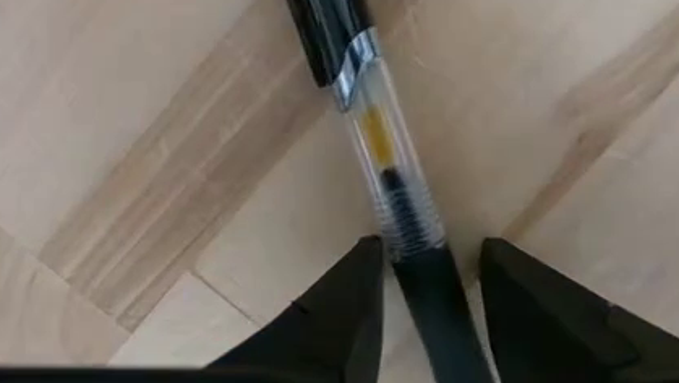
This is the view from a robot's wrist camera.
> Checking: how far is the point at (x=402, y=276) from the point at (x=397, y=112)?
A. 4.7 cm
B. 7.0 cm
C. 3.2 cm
C. 3.2 cm
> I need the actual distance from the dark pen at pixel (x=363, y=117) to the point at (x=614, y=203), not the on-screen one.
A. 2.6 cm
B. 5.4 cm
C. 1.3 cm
B. 5.4 cm
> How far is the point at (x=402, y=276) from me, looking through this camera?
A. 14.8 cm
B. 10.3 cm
B. 10.3 cm
